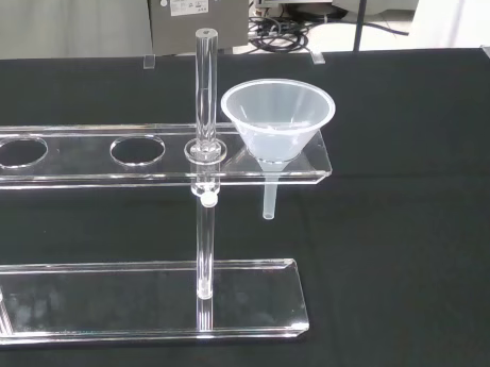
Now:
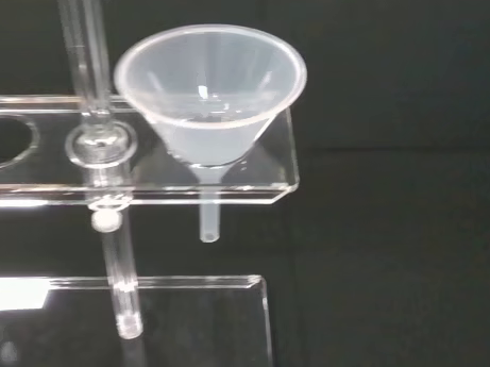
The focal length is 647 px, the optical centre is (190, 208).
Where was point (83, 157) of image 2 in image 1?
[195, 158]
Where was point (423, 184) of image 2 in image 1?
[405, 198]
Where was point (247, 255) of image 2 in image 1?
[281, 247]
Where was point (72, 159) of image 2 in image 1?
[189, 159]
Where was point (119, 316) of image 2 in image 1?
[199, 280]
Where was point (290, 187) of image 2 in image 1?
[327, 173]
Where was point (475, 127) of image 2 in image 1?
[441, 159]
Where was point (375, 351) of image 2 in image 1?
[378, 305]
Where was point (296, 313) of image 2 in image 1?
[320, 283]
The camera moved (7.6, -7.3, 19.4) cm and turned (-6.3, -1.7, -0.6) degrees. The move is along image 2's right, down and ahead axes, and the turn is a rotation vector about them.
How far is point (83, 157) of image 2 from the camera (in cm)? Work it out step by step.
Match in image 1: (195, 158)
Lens distortion: small
Corrected for the turn = (195, 158) rotated by (6.3, 1.7, 0.6) degrees = (215, 86)
Disparity in x = 215 - 83 = 132 px
Pixels from centre = 215 - 190 = 25 px
Depth = (focal length · move right - pixels from centre · move ahead) / disparity = (647 · 7.6 - 25 · 19.4) / 132 = (4917.2 - 485) / 132 = 4432.2 / 132 = 33.6 cm
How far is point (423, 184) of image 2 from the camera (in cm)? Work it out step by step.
Match in image 1: (405, 198)
Lens distortion: small
Corrected for the turn = (405, 198) rotated by (6.3, 1.7, 0.6) degrees = (429, 128)
Disparity in y = 128 - 184 = -56 px
Pixels from centre = 128 - 208 = -80 px
Depth = (focal length · move down - pixels from centre · move ahead) / disparity = (647 · (-7.3) - (-80) · 19.4) / (-56) = (-4723.1 - (-1552)) / (-56) = -3171.1 / (-56) = 56.6 cm
